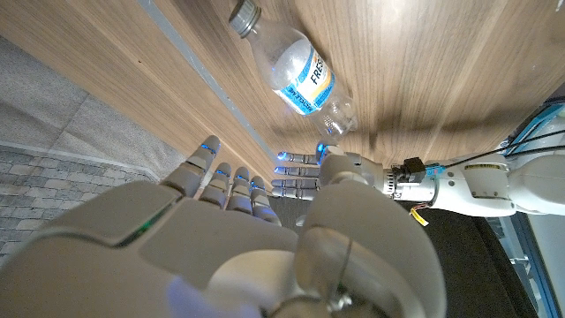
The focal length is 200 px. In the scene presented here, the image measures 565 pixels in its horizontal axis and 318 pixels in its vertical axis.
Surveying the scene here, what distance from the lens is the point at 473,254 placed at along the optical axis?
1.25 meters

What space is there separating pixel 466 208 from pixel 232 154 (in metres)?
0.51

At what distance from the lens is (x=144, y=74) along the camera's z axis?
324 millimetres

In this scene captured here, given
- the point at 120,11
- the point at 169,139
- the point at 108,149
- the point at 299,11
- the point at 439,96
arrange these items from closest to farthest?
the point at 299,11 → the point at 120,11 → the point at 439,96 → the point at 108,149 → the point at 169,139

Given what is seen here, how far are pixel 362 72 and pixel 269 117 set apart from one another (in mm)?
177

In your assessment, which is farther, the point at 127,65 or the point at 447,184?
the point at 447,184

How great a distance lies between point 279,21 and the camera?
0.679 ft

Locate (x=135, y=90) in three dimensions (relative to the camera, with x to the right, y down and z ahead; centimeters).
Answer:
(-26.3, -12.4, 35.9)

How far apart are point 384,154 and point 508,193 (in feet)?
0.64

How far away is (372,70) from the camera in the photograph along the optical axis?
0.867ft

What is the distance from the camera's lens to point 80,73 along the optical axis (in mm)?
340

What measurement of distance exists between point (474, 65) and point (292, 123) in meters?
0.26

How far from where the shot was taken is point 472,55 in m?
0.23

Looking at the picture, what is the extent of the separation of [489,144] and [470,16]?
28.4 cm

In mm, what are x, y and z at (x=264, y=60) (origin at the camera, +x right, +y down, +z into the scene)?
(-15, -103, 210)

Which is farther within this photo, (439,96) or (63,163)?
(63,163)

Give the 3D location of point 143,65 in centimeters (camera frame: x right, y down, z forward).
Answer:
(-21.2, -14.2, 30.7)

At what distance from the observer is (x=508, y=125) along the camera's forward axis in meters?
0.32

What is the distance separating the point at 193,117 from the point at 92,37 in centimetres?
17.5

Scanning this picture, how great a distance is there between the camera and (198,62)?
28.8 centimetres

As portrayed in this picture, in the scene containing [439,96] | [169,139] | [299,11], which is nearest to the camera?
[299,11]

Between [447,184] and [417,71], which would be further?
[447,184]

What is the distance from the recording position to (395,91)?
28.9 cm
